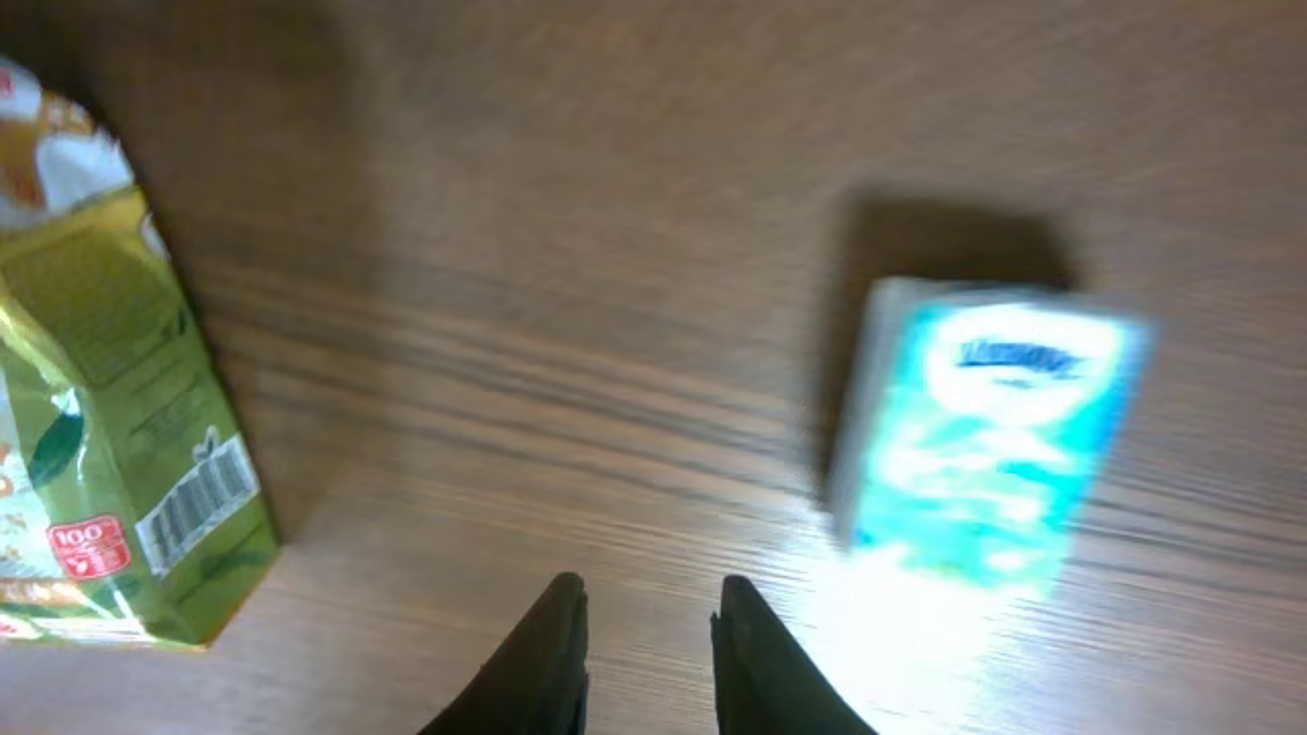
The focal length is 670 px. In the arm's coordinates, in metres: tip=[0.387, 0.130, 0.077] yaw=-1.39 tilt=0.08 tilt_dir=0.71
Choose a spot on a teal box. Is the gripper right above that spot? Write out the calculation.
Teal box: pixel (989, 442)
Going straight down, the gripper lands at: (662, 376)
Error right in the picture ~ 0.073 m
Error up in the picture ~ -0.001 m
Picture right, in the arm's axes = (cos(yaw), sin(yaw)) = (cos(-1.39), sin(-1.39)) = (0.180, -0.984)
Picture up, in the arm's axes = (-sin(yaw), cos(yaw)) = (0.984, 0.180)
Move = error right * picture right + error up * picture up = 0.073 * (0.180, -0.984) + (-0.001) * (0.984, 0.180) = (0.012, -0.072) m
New position = tip + move = (0.387, 0.130) + (0.012, -0.072) = (0.399, 0.058) m
Length of the move = sqrt(0.012**2 + (-0.072)**2) = 0.073 m
Lined up (within 0.02 m)? 0.073 >= 0.02, so no
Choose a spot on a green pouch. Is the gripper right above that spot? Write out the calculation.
Green pouch: pixel (141, 409)
Going straight down, the gripper lands at: (662, 376)
Error right in the picture ~ -0.117 m
Error up in the picture ~ 0.004 m
Picture right, in the arm's axes = (cos(yaw), sin(yaw)) = (cos(-1.39), sin(-1.39)) = (0.180, -0.984)
Picture up, in the arm's axes = (-sin(yaw), cos(yaw)) = (0.984, 0.180)
Move = error right * picture right + error up * picture up = -0.117 * (0.180, -0.984) + 0.004 * (0.984, 0.180) = (-0.017, 0.116) m
New position = tip + move = (0.387, 0.130) + (-0.017, 0.116) = (0.370, 0.246) m
Length of the move = sqrt((-0.017)**2 + 0.116**2) = 0.117 m
Lined up (within 0.02 m)? 0.117 >= 0.02, so no
